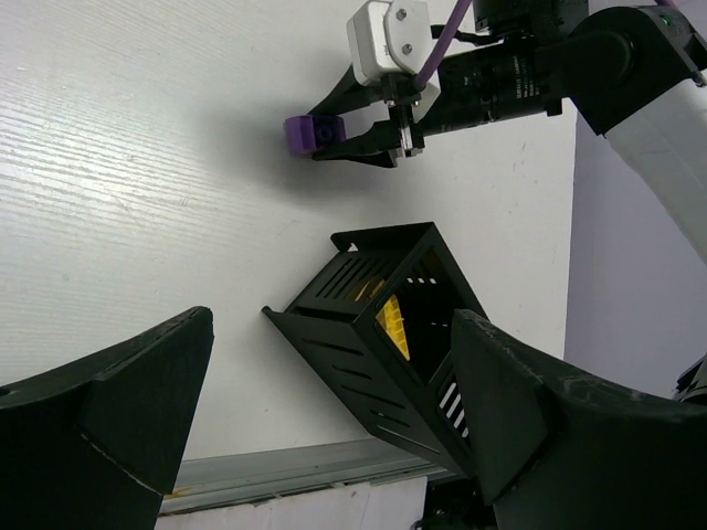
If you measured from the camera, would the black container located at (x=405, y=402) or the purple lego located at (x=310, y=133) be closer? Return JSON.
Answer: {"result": "black container"}
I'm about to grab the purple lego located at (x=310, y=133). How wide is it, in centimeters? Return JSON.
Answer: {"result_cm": 3.0}
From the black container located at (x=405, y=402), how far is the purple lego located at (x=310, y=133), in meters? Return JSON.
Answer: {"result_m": 0.241}
